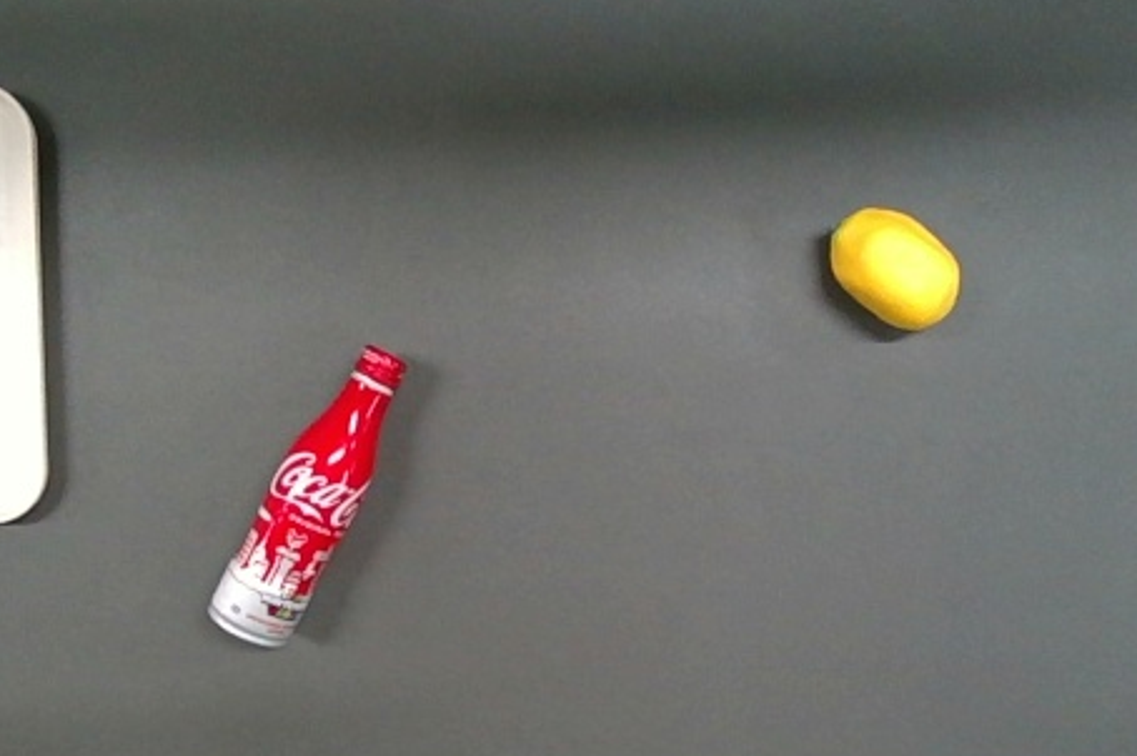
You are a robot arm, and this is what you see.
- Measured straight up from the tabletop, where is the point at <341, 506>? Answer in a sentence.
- Its height is 3.2 centimeters.
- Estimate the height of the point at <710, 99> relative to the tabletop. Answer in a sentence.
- Its height is 0.0 centimeters.
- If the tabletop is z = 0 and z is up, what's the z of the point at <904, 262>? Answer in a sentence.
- Its height is 3.9 centimeters.
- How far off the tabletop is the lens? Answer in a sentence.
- The camera is at 60.0 centimeters.
